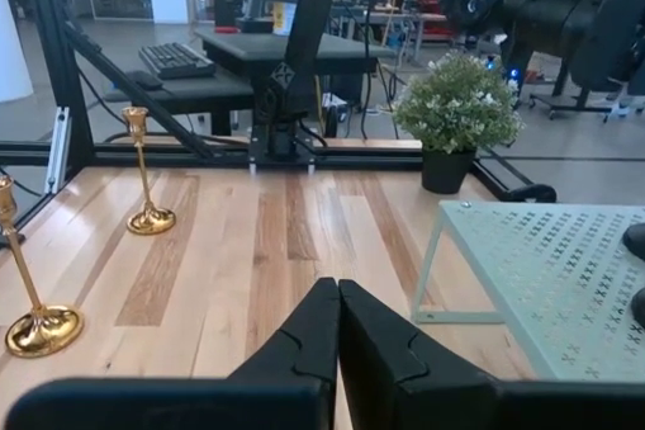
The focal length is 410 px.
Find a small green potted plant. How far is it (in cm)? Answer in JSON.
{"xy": [454, 109], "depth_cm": 57.5}
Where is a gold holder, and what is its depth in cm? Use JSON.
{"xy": [46, 330], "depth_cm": 38.2}
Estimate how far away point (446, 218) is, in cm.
34.5
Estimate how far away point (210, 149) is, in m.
0.752
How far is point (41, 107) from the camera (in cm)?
337.8
